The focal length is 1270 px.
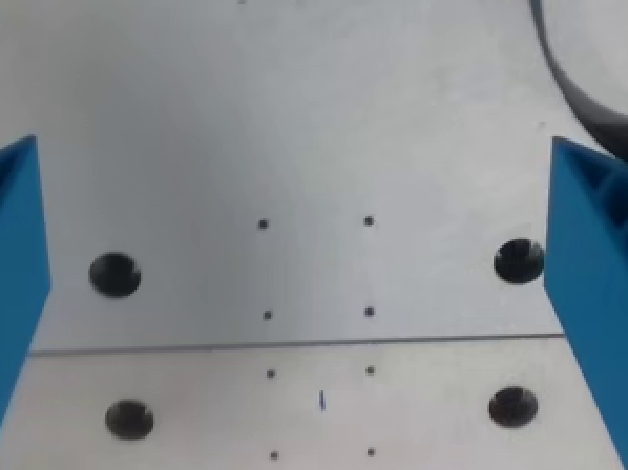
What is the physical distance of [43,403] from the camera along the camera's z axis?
466 mm

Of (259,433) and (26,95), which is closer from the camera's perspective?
(26,95)

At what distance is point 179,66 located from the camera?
16.02 inches

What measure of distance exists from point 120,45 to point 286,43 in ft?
0.174

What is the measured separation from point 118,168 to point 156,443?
11.2 centimetres

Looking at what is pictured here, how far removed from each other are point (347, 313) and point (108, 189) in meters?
0.095

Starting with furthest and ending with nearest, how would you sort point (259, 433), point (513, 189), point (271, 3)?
1. point (259, 433)
2. point (513, 189)
3. point (271, 3)

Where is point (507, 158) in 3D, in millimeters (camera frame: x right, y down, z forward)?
(65, -26, 426)

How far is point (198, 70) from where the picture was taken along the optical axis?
1.339 ft

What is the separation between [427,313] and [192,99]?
0.115m

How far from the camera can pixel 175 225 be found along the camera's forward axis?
1.425 ft

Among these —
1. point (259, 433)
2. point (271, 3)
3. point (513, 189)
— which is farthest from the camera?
point (259, 433)

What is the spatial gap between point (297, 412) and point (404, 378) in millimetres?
41

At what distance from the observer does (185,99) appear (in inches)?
16.24

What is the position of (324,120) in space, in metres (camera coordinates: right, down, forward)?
(0.003, -0.038, 0.417)

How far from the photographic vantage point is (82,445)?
475mm

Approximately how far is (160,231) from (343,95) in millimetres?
79

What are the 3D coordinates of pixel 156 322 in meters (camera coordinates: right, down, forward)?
(-0.056, 0.031, 0.452)

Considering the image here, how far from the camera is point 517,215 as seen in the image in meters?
0.436

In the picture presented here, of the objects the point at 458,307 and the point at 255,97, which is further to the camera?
the point at 458,307

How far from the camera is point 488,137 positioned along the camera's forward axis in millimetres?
422

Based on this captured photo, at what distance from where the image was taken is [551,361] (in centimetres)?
46.3
